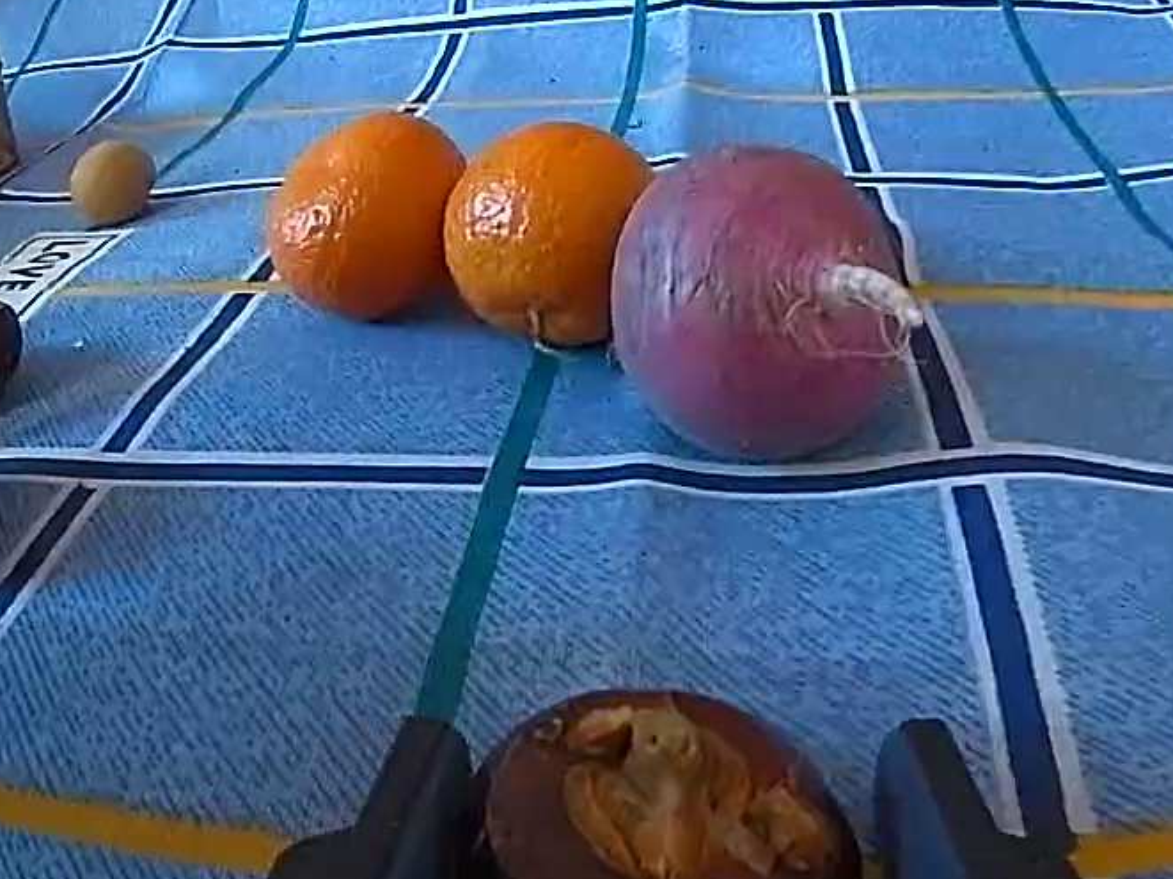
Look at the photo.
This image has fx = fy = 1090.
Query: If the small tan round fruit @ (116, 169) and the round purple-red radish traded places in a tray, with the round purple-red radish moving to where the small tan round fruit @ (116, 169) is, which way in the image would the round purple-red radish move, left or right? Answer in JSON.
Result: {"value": "left"}
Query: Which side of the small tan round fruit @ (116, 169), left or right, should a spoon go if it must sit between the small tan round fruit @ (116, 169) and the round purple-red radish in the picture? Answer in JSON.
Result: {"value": "right"}
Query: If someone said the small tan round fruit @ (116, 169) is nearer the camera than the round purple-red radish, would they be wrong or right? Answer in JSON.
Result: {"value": "wrong"}
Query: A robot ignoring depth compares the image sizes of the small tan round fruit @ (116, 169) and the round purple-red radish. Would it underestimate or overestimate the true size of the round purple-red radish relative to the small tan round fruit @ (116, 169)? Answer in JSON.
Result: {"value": "overestimate"}
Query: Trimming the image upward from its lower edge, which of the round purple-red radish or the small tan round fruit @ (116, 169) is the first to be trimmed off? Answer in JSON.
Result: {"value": "the round purple-red radish"}
